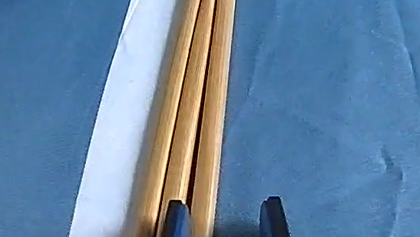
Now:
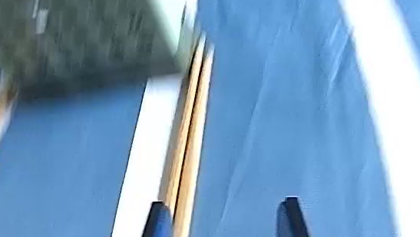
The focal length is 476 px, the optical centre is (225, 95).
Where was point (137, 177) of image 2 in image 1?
[133, 46]
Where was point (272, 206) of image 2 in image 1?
[315, 85]
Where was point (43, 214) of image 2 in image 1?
[9, 96]
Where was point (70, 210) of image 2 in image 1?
[43, 89]
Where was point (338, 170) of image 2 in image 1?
[398, 46]
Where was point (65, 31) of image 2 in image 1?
out of view
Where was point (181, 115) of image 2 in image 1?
out of view
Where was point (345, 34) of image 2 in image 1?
out of view
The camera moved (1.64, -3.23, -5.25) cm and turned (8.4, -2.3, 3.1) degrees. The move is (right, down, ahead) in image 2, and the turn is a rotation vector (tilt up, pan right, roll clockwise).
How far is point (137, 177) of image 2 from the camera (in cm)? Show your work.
Match in image 1: (133, 46)
Lens distortion: small
Without the rotation = (133, 46) rotated by (-8.4, 2.3, -3.1) degrees = (152, 121)
Disparity in y = 121 − 177 = -56 px
Pixels from centre = 121 − 95 = 26 px
Depth = (focal length × move down − pixels from centre × move ahead) / disparity = (476 × (-3.23) − 26 × (-5.25)) / (-56) = (-1537.48 − (-136.5)) / (-56) = -1400.98 / (-56) = 25.0 cm
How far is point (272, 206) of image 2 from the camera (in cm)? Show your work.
Match in image 1: (315, 85)
Lens distortion: small
Without the rotation = (315, 85) rotated by (-8.4, 2.3, -3.1) degrees = (337, 150)
Disparity in x = 337 − 272 = 65 px
Pixels from centre = 337 − 225 = 112 px
Depth = (focal length × move right − pixels from centre × move ahead) / disparity = (476 × 1.64 − 112 × (-5.25)) / 65 = (780.64 − (-588)) / 65 = 1368.64 / 65 = 21.1 cm
